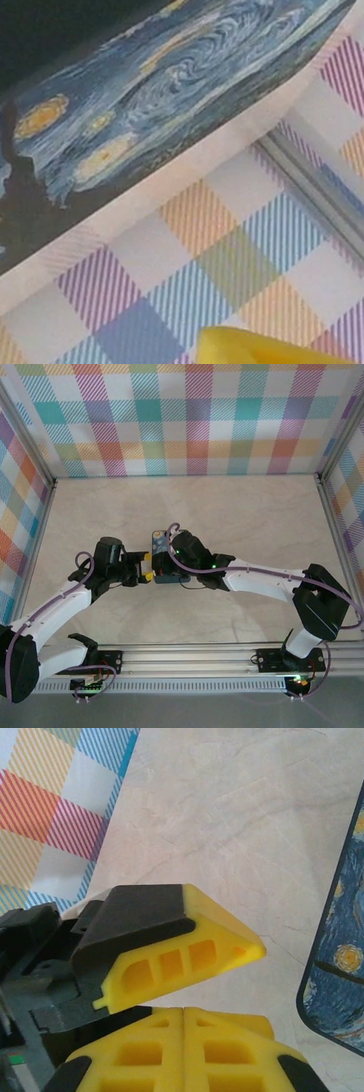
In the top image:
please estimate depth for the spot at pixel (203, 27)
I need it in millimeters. 142 millimeters
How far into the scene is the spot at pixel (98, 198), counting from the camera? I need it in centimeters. 21 centimeters
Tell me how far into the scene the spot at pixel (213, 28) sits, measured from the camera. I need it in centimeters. 15 centimeters
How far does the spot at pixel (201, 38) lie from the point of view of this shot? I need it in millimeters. 147 millimeters
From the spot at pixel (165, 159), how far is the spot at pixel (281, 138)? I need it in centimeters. 72 centimeters
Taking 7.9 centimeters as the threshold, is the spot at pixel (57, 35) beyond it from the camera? Yep
